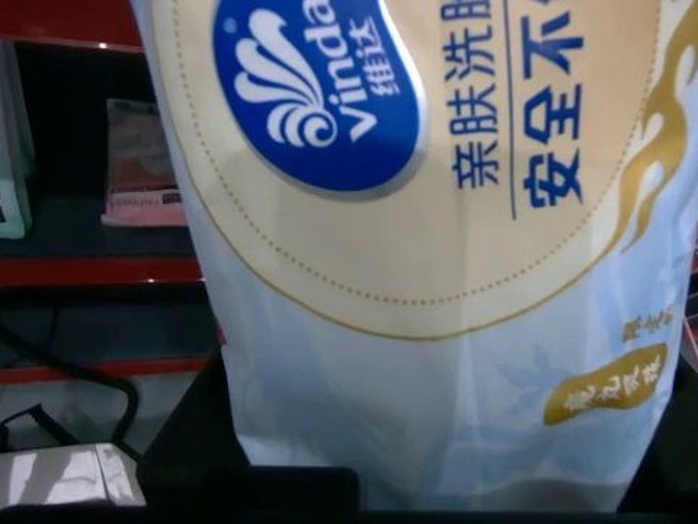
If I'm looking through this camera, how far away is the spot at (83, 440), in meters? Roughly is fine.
1.02m.
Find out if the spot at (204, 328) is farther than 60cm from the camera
Yes.
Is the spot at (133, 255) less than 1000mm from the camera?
Yes.
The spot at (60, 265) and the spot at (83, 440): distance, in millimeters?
532mm.
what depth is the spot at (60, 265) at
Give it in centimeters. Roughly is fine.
66cm.
